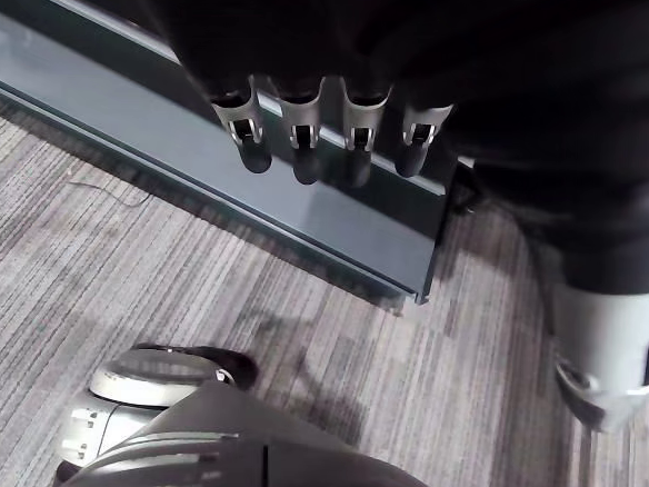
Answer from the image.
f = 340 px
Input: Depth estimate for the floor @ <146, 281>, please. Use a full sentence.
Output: The camera depth at the floor @ <146, 281> is 55.4 cm.
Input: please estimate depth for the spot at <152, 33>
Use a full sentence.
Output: The depth of the spot at <152, 33> is 53.3 cm.
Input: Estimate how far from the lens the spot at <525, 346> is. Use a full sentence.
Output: Looking through the camera, the spot at <525, 346> is about 69.8 cm away.
